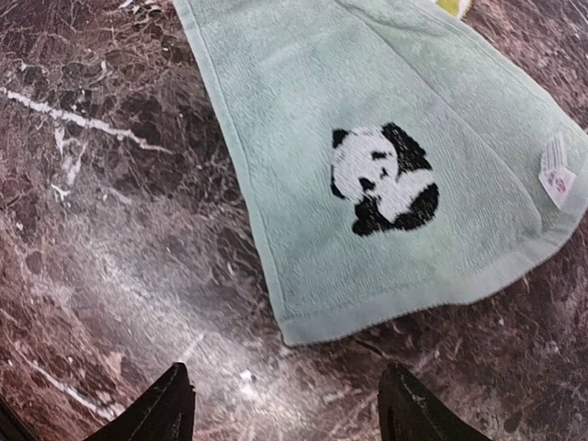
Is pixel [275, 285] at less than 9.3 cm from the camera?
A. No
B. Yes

A

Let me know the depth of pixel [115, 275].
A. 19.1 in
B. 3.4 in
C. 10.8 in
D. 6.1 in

D

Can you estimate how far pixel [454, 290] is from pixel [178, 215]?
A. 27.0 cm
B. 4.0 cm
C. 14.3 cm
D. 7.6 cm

C

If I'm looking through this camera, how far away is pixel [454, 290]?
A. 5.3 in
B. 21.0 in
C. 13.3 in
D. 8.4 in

A

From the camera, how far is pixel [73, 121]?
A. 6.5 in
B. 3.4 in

A

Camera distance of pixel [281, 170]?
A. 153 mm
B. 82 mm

A

